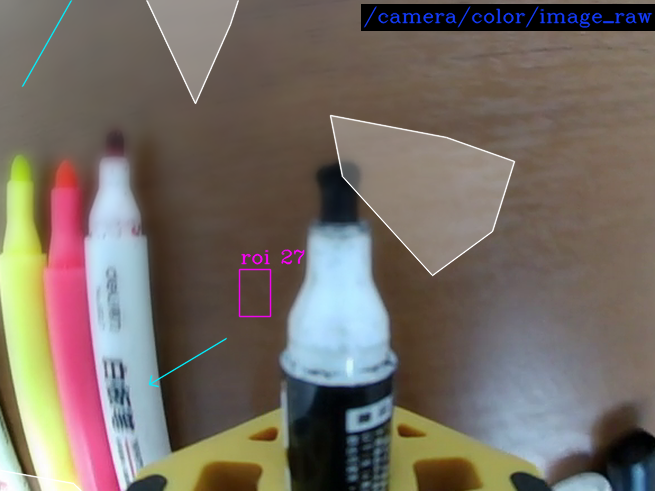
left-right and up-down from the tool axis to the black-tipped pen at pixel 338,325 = Left 0.1 inches, up 1.8 inches.
